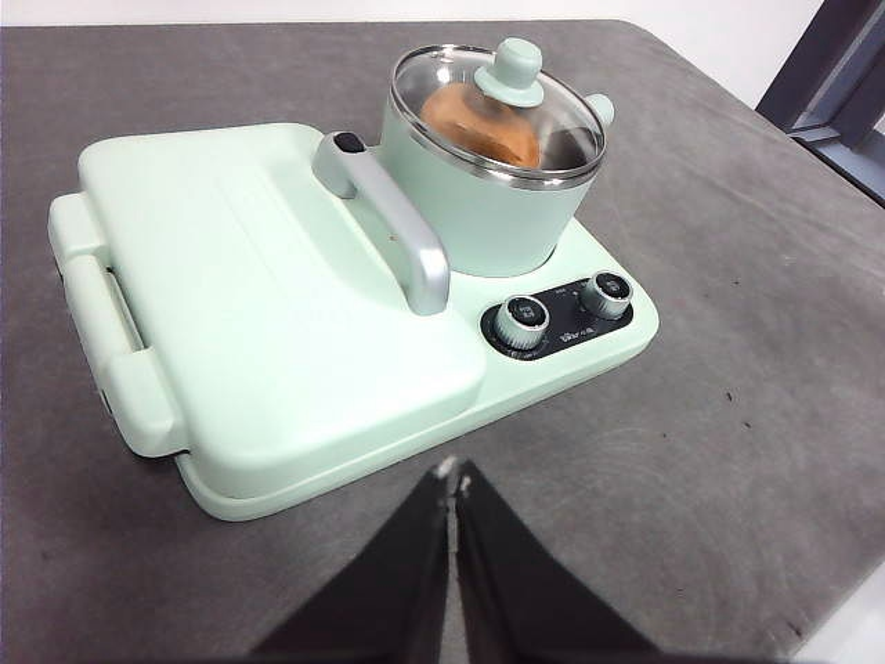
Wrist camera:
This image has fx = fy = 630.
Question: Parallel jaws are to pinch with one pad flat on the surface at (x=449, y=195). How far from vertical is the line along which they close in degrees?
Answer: 88

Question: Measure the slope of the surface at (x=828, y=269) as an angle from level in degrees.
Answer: 0

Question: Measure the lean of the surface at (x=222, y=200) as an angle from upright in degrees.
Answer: 89

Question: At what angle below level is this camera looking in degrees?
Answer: 46

